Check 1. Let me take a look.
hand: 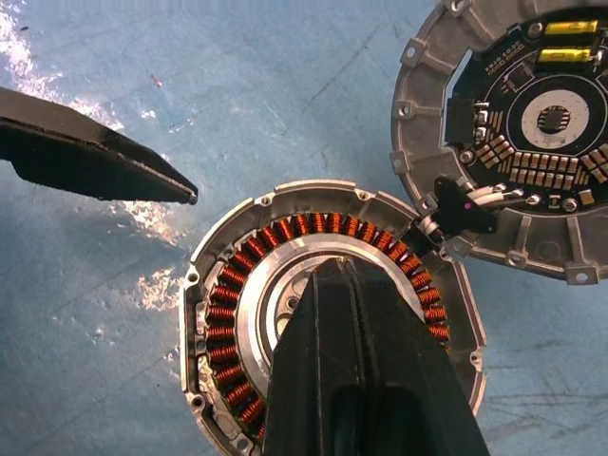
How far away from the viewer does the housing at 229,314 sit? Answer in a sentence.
In this image, the depth of the housing at 229,314 is roughly 11.5 cm.
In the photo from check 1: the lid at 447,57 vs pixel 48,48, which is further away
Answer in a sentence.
Seen from the camera, of the lid at 447,57 and pixel 48,48 the further one is pixel 48,48.
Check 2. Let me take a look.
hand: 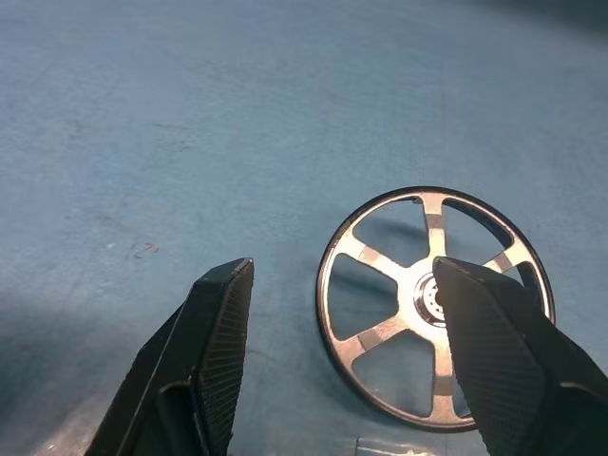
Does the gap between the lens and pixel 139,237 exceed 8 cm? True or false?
True
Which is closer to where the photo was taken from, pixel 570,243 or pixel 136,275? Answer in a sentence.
Between pixel 570,243 and pixel 136,275, the one closer to the camera is pixel 136,275.
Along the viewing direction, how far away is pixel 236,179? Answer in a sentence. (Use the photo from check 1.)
Along the camera's viewing axis, pixel 236,179 is 16.2 cm out.
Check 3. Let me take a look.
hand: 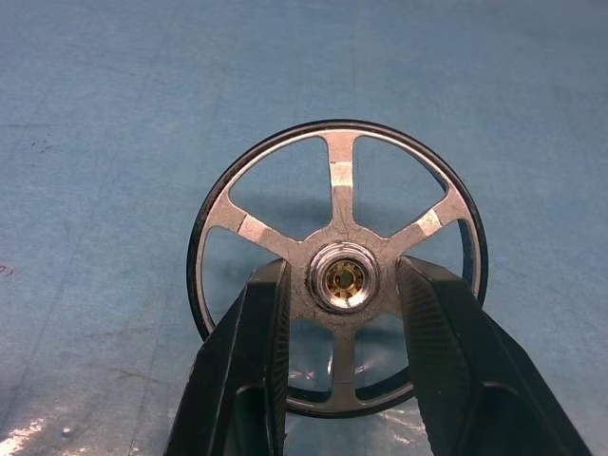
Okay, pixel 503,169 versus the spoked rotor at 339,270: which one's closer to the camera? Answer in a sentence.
Out of pixel 503,169 and the spoked rotor at 339,270, closest to the camera is the spoked rotor at 339,270.
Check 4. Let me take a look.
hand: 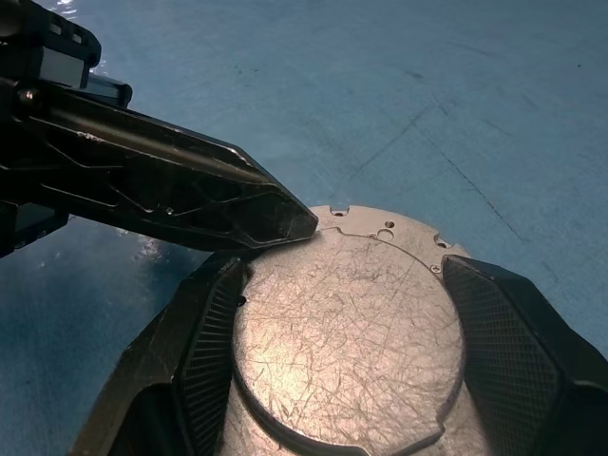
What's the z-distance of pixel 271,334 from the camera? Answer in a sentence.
From where the picture was taken, pixel 271,334 is about 8.7 cm away.
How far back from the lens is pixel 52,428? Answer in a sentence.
Pixel 52,428 appears at a camera distance of 11.0 cm.
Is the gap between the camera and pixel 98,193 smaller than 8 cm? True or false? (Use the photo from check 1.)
False
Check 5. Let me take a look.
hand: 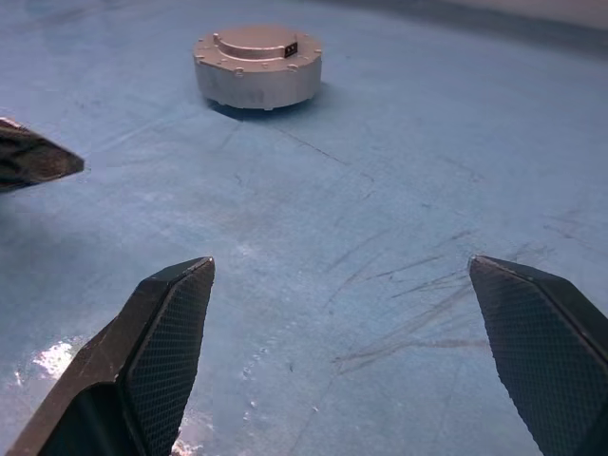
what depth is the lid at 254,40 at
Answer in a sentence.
From the lens, the lid at 254,40 is about 27.4 cm away.
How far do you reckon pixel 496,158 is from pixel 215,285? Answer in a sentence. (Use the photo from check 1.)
Measured in 3D, the distance from pixel 496,158 to pixel 215,285 is 9.6 cm.
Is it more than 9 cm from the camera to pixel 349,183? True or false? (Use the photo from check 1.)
True
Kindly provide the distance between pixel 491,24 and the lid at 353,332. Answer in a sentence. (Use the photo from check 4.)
As the crow flies, pixel 491,24 to the lid at 353,332 is 32.1 cm.
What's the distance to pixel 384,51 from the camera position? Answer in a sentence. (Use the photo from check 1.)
From where the picture was taken, pixel 384,51 is about 20.8 cm away.
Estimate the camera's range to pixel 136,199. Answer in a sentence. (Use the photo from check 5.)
The picture puts pixel 136,199 at a depth of 20.2 cm.
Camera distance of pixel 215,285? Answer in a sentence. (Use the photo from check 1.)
The distance from the camera to pixel 215,285 is 11.8 cm.
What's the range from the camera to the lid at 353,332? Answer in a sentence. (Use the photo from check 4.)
From the lens, the lid at 353,332 is about 8.6 cm away.
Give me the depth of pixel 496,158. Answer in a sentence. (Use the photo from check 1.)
The distance from the camera to pixel 496,158 comes out to 11.6 cm.
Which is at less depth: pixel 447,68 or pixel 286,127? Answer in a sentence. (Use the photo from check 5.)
Between pixel 447,68 and pixel 286,127, the one more in the foreground is pixel 286,127.
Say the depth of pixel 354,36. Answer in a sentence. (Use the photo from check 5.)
The camera sees pixel 354,36 at a depth of 41.4 cm.
